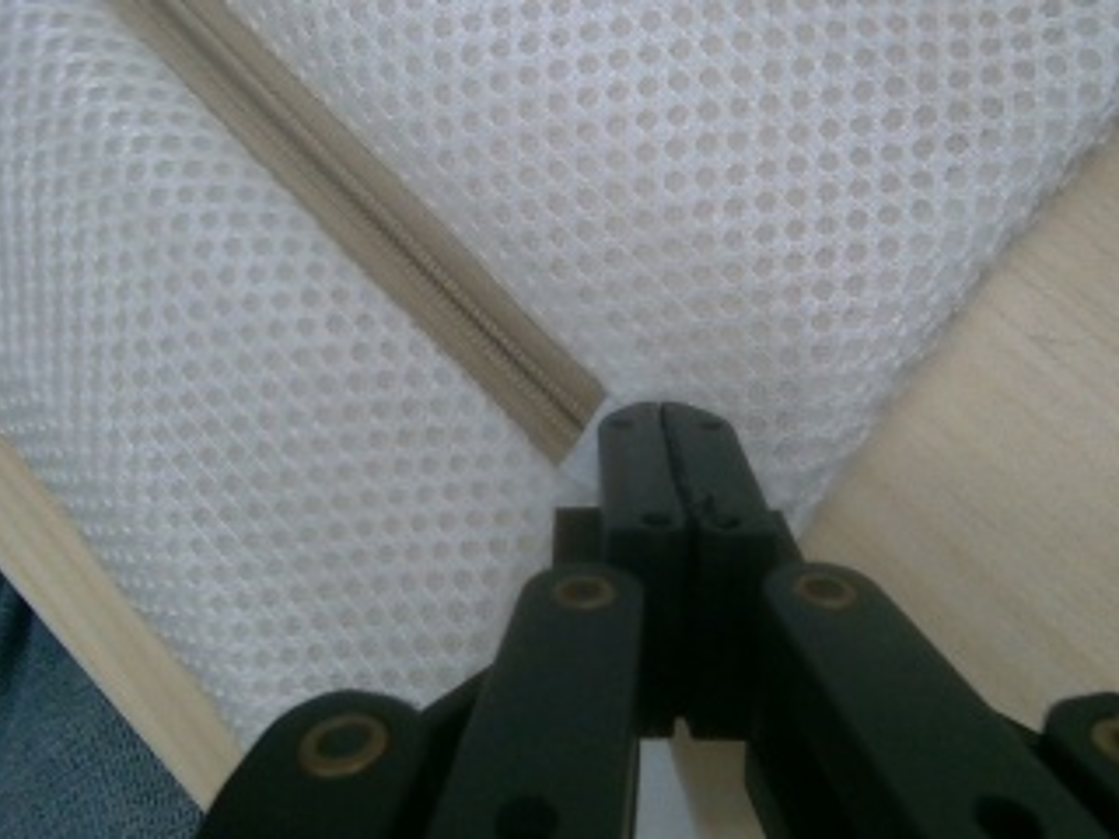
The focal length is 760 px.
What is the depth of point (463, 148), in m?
0.116
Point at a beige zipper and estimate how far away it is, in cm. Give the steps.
Position in the image: (375, 218)
Opposite edges: (333, 234), (393, 175)
Apparent size = √((393 − 333)² + (234 − 175)²) = 84 px
True size ≈ 1.3 cm
Depth = focal length × true size / apparent size = 760 × 1.3 / 84 = 11.8 cm
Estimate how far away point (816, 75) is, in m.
0.106
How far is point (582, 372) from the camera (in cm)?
11.5
